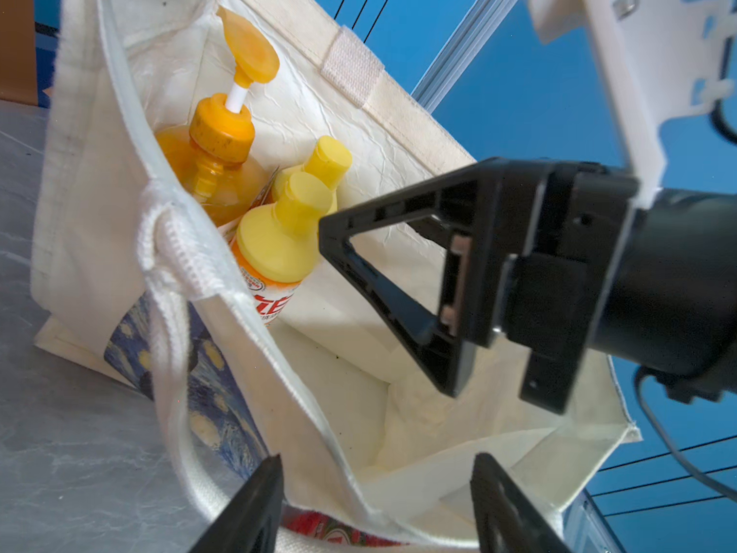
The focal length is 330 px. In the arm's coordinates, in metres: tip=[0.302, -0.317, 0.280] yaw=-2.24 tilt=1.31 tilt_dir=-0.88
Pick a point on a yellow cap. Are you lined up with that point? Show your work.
Yellow cap: pixel (328, 163)
Where the gripper would land, going straight down: (309, 504)
Offset right in the image ≈ -0.028 m (measured parallel to the ground, though from here the point appears right of the landing spot)
Offset up in the image ≈ 0.178 m
Image right, in the arm's axes = (cos(yaw), sin(yaw)) = (cos(-2.24), sin(-2.24)) = (-0.620, -0.784)
Image up, in the arm's axes = (-sin(yaw), cos(yaw)) = (0.784, -0.620)
Move = offset right · image right + offset up · image up = -0.028 · (-0.620, -0.784) + 0.178 · (0.784, -0.620) = (0.157, -0.088) m
New position = tip + move = (0.302, -0.317) + (0.157, -0.088) = (0.459, -0.405) m
Length of the move = √(0.157² + (-0.088)²) = 0.180 m
Lined up (within 0.02 m)? 0.180 ≥ 0.02, so no
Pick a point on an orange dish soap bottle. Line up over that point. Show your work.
Orange dish soap bottle: pixel (275, 248)
Where the gripper would land, going straight down: (309, 504)
Offset right in the image ≈ -0.035 m
Offset up in the image ≈ 0.129 m
Image right, in the arm's axes = (cos(yaw), sin(yaw)) = (cos(-2.24), sin(-2.24)) = (-0.620, -0.784)
Image up, in the arm's axes = (-sin(yaw), cos(yaw)) = (0.784, -0.620)
Move = offset right · image right + offset up · image up = -0.035 · (-0.620, -0.784) + 0.129 · (0.784, -0.620) = (0.123, -0.053) m
New position = tip + move = (0.302, -0.317) + (0.123, -0.053) = (0.425, -0.370) m
Length of the move = √(0.123² + (-0.053)²) = 0.134 m
Lined up before moving (within 0.02 m)? 0.134 ≥ 0.02, so no
